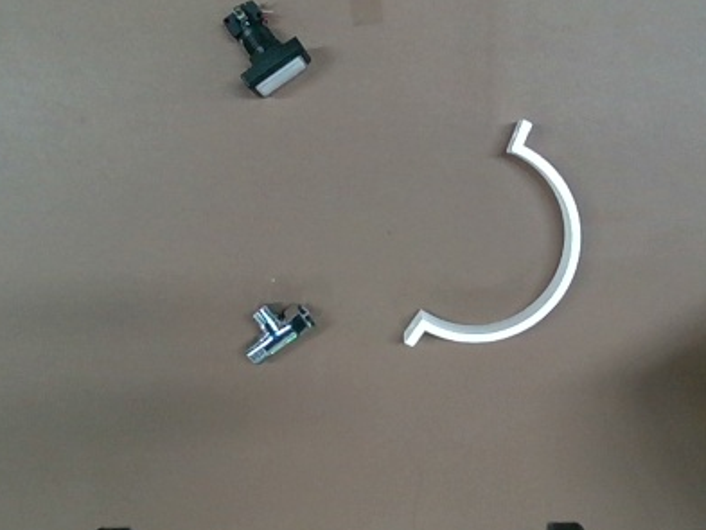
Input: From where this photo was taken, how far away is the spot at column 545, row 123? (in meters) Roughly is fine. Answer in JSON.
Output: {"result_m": 0.54}
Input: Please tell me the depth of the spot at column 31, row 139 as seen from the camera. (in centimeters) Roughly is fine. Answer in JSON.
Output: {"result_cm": 55}
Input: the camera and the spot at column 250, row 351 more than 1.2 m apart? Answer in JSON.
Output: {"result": false}
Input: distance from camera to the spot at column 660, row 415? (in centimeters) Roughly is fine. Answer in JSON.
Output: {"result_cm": 56}
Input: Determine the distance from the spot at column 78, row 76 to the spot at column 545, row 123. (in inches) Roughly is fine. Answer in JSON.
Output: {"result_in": 14}
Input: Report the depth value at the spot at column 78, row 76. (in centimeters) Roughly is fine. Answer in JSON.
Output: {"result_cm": 55}
